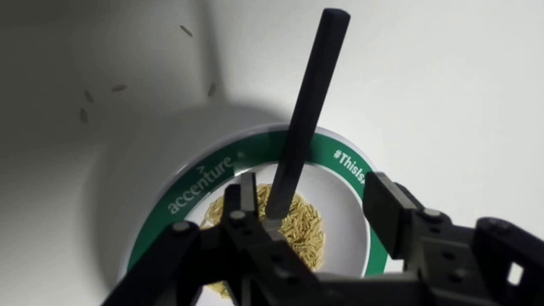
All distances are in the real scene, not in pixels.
Input: Calculate the distance from the point at x=441, y=86 to the point at x=497, y=173. Roughly is fine.
Output: 5 inches.
Input: Range to the point at x=66, y=235? Roughly is fine.
Output: 8 inches.
Input: what is distance of the point at x=191, y=229 to the camera
Roughly is fine.
Output: 4 inches.
Input: Find out if the point at x=63, y=160 is farther than 14 inches from the camera
Write 1 for yes and 0 for no.
Output: 0
Input: Estimate the real-world distance between the point at x=63, y=160 and the point at x=191, y=229. Roughly is fine.
Output: 4 inches.
